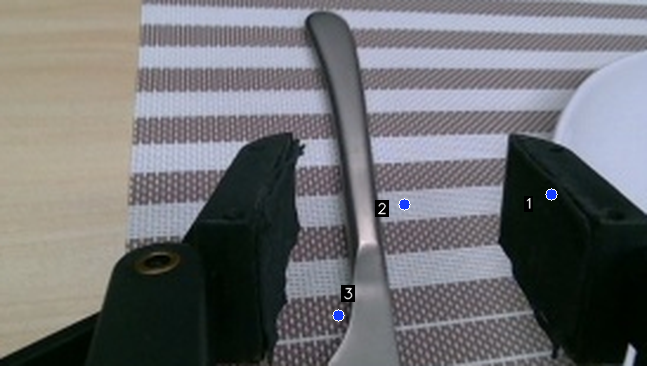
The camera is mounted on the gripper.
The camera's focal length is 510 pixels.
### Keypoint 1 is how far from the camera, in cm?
8.2 cm

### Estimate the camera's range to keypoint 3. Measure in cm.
15.2 cm

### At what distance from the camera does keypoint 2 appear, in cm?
17.3 cm

